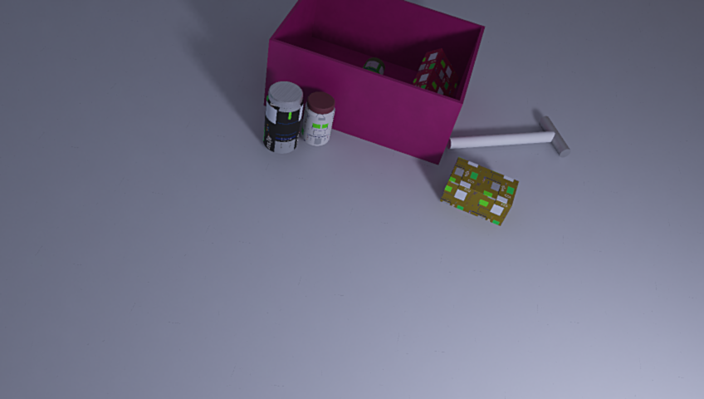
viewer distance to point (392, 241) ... 3.7ft
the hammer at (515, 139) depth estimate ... 4.5ft
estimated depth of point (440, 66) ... 4.4ft
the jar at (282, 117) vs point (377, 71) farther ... point (377, 71)
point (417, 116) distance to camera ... 4.0ft
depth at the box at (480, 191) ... 3.8ft
